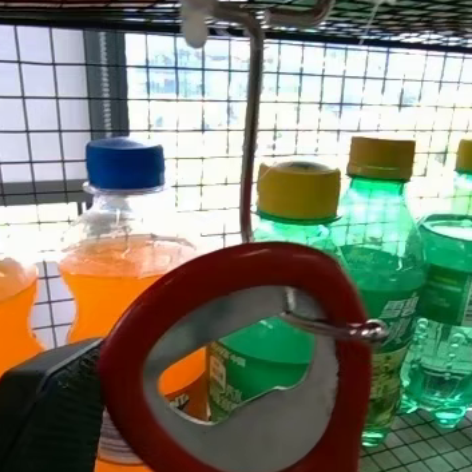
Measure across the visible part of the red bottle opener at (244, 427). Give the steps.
Real size: about 4.3 cm
Edge pixels: (120, 431), (361, 424)
Apparent size = sqrt((361 - 120)^2 + (431 - 424)^2) = 241 px
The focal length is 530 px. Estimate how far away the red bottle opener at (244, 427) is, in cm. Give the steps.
Distance = focal length * real size / apparent size = 530 * 4.3 / 241 = 9.5 cm
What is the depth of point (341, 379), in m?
0.10
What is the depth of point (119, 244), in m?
0.20
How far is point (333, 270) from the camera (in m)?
0.09
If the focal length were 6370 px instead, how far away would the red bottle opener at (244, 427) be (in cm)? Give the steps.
Distance = focal length * real size / apparent size = 6370 * 4.3 / 241 = 113.7 cm
